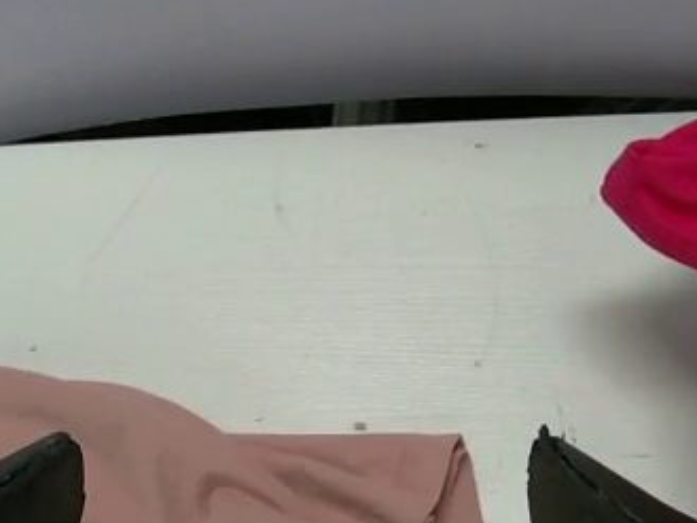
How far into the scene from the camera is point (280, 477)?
1.391 ft

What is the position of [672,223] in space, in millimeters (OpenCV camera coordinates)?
(134, -15, 348)

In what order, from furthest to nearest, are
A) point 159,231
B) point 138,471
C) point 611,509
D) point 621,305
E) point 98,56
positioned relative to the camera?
point 98,56
point 159,231
point 621,305
point 138,471
point 611,509

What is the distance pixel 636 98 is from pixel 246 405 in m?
0.33

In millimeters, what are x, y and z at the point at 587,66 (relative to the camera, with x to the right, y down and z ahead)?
(152, -123, 547)

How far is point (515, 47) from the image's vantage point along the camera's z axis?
54.3 cm

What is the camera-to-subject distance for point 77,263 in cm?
53.3

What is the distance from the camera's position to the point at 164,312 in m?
0.50

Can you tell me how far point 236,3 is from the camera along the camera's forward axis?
535mm

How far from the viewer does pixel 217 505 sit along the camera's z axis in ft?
1.36

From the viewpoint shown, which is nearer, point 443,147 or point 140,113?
point 443,147

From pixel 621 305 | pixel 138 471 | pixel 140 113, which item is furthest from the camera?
pixel 140 113

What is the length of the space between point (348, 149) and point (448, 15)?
10.2 cm

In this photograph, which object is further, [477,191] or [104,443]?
[477,191]

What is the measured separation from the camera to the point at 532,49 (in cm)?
54.3

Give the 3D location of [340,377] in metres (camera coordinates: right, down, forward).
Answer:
(-0.005, 0.065, 0.459)

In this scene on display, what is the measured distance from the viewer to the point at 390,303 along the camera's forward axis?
0.48m

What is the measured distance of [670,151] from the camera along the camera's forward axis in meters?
0.36

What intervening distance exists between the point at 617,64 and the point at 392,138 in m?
0.15

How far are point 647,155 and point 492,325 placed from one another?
0.466 feet

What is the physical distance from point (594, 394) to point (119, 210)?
322 millimetres

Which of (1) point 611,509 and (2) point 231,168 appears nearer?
(1) point 611,509

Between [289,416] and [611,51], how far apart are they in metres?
0.30
